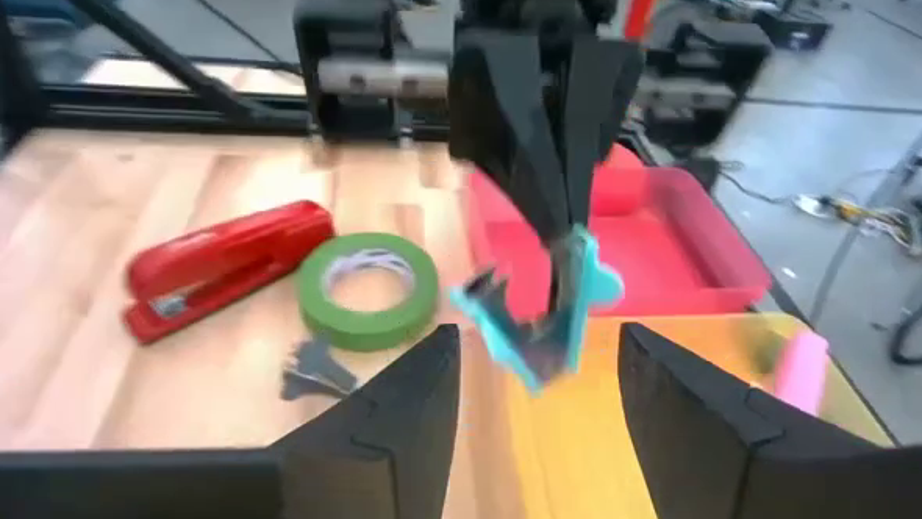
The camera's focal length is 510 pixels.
**How close are the fingertips to the red stapler, distance-wise?
(A) 75 cm (B) 38 cm**
B

**How far do the arm's fingertips sit from the green tape roll?
(A) 22 cm (B) 31 cm (C) 44 cm**
B

